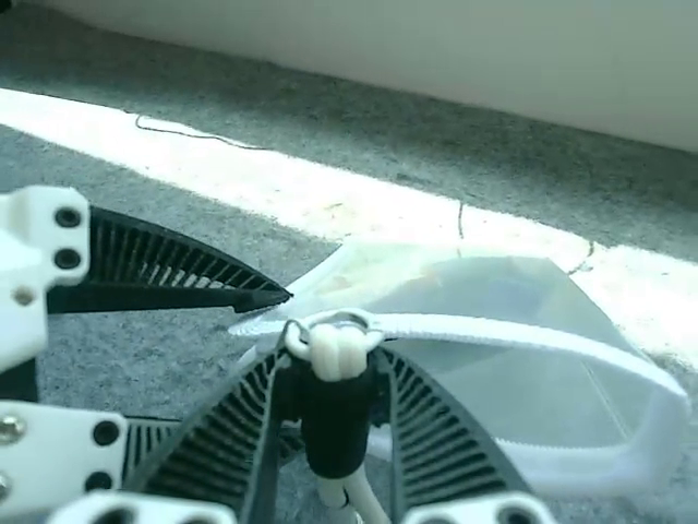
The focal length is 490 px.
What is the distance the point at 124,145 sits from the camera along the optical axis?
423 millimetres

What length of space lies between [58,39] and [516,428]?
63.8cm

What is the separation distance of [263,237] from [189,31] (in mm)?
335

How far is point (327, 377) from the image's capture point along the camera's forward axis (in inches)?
4.34

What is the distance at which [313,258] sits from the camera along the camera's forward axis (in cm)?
33.0

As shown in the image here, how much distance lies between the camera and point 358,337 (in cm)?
11.1

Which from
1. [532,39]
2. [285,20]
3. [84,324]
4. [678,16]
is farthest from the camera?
[285,20]

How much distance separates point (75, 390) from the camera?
26.0cm

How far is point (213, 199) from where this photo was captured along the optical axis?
0.37 meters

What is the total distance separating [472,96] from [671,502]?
367 mm

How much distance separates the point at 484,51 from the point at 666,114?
162 mm

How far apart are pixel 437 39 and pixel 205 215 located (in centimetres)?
26.3

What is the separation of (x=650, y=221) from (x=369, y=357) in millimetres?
331

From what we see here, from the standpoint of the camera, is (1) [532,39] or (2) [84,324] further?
(1) [532,39]

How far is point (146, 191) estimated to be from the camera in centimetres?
37.9

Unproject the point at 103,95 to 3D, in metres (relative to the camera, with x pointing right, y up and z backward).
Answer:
(-0.253, 0.163, -0.483)

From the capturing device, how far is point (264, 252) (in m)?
0.33

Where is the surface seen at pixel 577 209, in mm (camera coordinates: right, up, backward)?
(163, 40, -371)

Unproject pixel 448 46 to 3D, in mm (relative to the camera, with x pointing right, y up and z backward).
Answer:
(79, 196, -448)

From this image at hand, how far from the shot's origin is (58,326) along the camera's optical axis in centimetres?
28.9

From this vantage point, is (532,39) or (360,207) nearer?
(360,207)

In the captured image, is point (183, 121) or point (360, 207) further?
point (183, 121)

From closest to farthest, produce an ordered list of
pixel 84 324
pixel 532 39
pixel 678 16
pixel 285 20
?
pixel 84 324 < pixel 678 16 < pixel 532 39 < pixel 285 20
